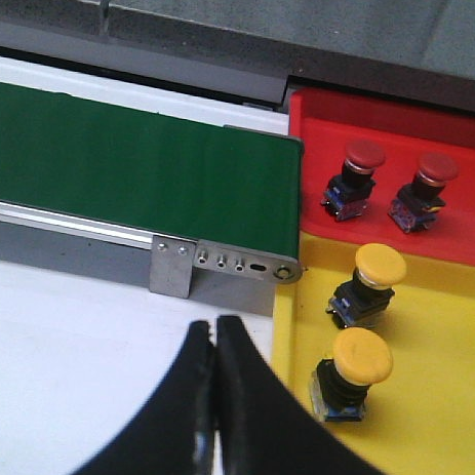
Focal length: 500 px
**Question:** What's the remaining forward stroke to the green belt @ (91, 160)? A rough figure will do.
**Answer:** 313 mm

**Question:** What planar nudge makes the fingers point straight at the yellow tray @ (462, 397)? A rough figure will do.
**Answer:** Right: 185 mm; down: 190 mm

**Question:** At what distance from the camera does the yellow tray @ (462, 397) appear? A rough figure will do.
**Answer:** 386 mm

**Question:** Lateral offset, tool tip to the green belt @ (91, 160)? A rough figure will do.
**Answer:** Left: 105 mm

